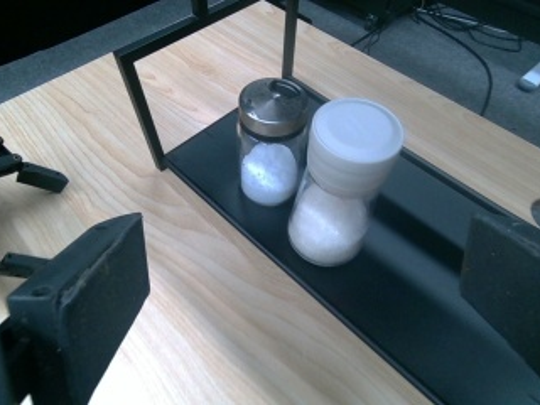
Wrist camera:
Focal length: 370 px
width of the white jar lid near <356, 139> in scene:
5.3 cm
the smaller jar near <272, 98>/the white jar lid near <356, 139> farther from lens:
the smaller jar
